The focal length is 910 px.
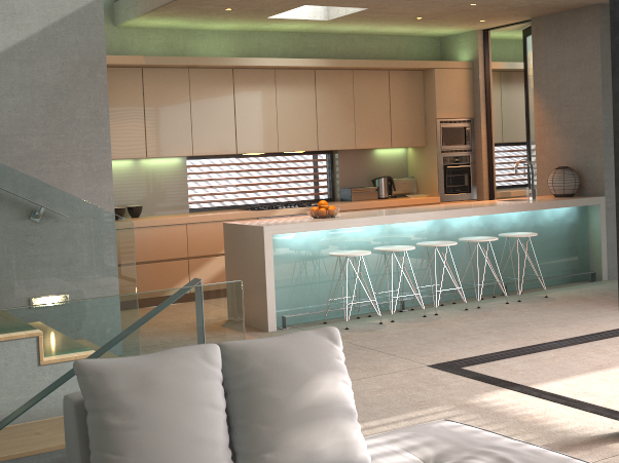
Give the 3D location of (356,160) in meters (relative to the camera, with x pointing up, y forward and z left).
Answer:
(0.88, 11.26, -0.58)

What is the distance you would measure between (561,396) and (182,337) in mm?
2705

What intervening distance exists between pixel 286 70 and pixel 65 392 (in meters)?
7.33

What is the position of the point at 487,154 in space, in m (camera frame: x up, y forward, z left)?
(0.97, 11.37, -2.23)

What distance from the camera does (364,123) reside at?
1083 cm

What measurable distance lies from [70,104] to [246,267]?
216 cm

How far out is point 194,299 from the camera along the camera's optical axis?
3.61 metres

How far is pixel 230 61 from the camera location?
31.7 feet

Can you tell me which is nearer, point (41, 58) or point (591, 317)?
point (41, 58)

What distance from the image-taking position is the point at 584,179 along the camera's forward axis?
995 centimetres

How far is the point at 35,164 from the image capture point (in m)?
6.66

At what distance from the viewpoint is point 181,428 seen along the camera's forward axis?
2.81 meters

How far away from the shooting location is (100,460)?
8.92 feet

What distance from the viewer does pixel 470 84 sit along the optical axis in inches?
446

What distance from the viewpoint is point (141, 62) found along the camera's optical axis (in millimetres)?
9145

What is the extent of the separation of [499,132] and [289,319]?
5.17m

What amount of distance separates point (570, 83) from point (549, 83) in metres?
0.31

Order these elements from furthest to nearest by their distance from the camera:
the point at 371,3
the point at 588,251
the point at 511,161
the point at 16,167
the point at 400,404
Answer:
1. the point at 511,161
2. the point at 588,251
3. the point at 371,3
4. the point at 16,167
5. the point at 400,404

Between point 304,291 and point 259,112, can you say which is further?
point 259,112

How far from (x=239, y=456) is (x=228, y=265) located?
537cm

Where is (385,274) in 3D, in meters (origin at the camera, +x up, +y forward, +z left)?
(-0.40, 8.51, -0.70)

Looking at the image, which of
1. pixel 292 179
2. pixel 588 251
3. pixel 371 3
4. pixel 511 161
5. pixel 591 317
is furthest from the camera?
pixel 511 161

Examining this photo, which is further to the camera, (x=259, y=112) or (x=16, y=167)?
(x=259, y=112)
